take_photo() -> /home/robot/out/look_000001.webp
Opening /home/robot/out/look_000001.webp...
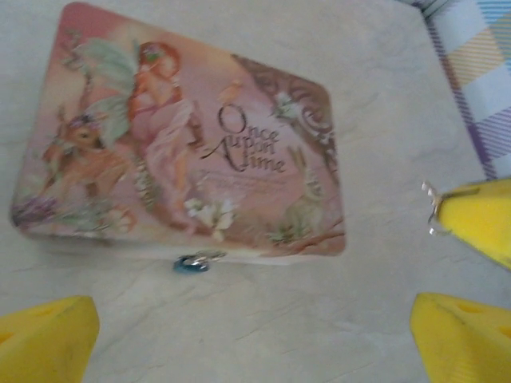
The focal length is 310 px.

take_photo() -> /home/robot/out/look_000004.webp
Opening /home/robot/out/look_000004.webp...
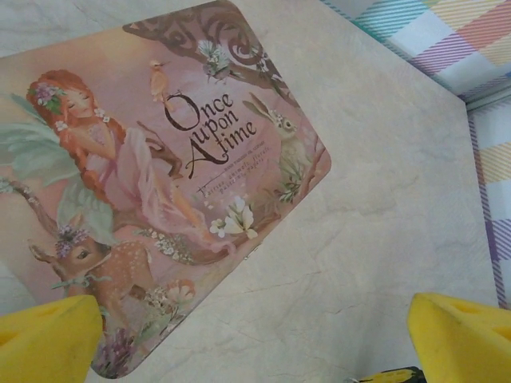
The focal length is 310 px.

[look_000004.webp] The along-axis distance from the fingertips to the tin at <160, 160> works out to 4.8 in.
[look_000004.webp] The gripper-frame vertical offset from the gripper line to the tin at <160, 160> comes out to 0.1 in up.
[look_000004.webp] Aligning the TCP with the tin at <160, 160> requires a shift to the left.
